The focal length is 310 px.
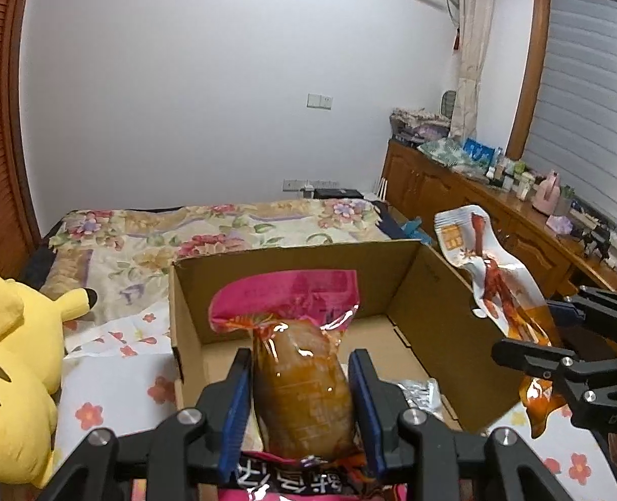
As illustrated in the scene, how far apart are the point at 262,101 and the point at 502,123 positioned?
5.126 feet

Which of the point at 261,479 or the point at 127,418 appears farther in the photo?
the point at 127,418

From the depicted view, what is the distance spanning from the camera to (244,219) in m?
1.233

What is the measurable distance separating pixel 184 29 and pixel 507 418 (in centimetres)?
208.0

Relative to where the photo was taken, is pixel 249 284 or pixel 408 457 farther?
pixel 249 284

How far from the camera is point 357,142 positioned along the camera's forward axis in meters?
2.150

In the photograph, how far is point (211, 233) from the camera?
112.8cm

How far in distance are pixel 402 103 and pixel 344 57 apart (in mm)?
579

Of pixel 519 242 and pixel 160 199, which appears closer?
pixel 519 242

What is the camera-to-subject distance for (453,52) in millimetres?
1888

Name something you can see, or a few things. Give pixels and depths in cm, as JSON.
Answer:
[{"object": "wooden sideboard", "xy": [442, 186], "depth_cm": 174.3}, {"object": "pink snack pack", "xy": [301, 391], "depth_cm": 9.0}, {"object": "cardboard box", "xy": [438, 306], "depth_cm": 35.8}, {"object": "silver-white packet", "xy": [418, 391], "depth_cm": 31.6}]

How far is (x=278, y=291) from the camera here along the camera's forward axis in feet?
0.390

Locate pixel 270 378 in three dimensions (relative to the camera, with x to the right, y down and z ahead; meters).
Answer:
(-0.012, 0.041, 0.093)

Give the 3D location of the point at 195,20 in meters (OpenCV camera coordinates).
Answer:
(-0.638, -1.348, 1.344)

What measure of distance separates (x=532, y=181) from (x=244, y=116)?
69.17 inches

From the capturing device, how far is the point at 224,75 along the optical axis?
1607mm

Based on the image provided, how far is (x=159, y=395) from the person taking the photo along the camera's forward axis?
28.4 centimetres

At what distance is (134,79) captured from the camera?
1.409m
